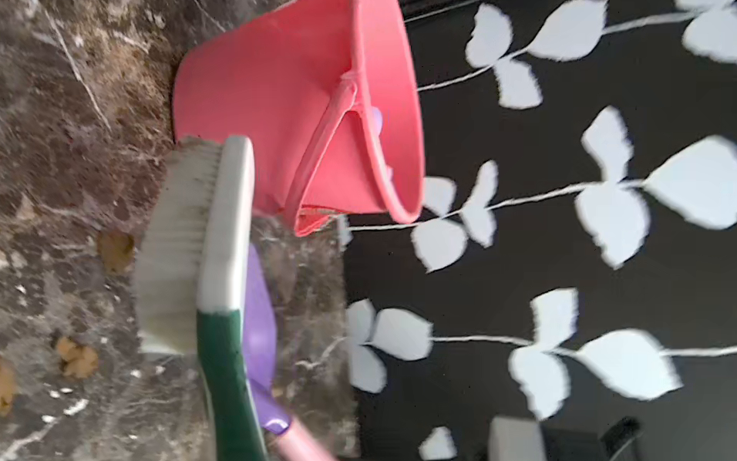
**Question:** How far does the camera sit from the brush @ (192, 241)? In centimeters, please. Answer in JSON.
**Answer:** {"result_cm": 13.0}

**Question:** In terms of distance from the camera, by what margin does point (624, 362) exceed point (32, 250)? In centimeters, please. Answer in JSON.
**Answer:** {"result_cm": 52.9}

**Question:** the camera and point (675, 239) more than 60 cm apart? Answer in JSON.
**Answer:** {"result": true}

**Question:** Checking: how far is point (374, 21) from my camera right now? In centimeters, please. Answer in JSON.
**Answer:** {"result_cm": 48.6}

**Question:** how far between point (474, 185) and the brush @ (192, 241)
In centimeters, please. Answer in JSON.
**Answer:** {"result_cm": 76.4}

**Question:** Range to point (474, 185)? In centimeters, please. Answer in JSON.
**Answer:** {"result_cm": 86.4}

**Question:** If I drew a straight line from point (429, 312) to point (624, 362), how long would it be? In centimeters, please. Answer in JSON.
**Answer:** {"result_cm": 25.2}

